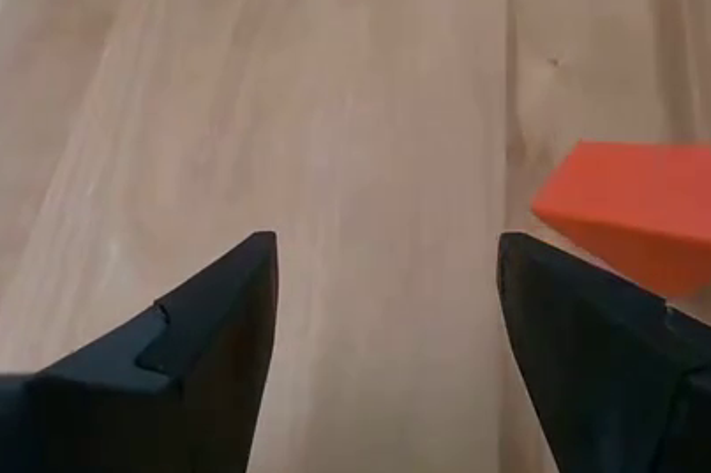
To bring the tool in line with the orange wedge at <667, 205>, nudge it right.
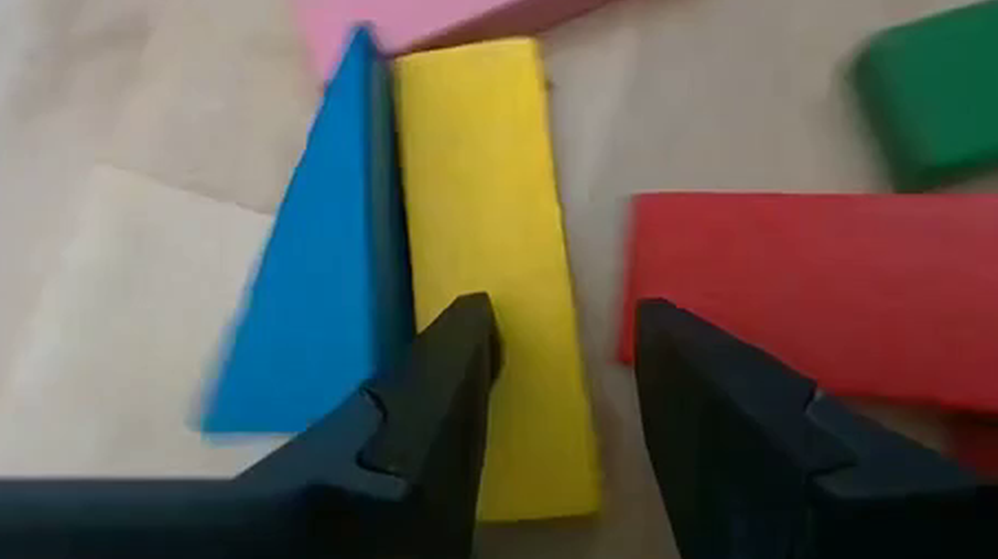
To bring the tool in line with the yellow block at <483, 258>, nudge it left.
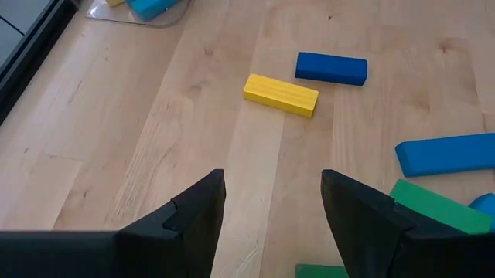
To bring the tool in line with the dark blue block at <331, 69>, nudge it right.
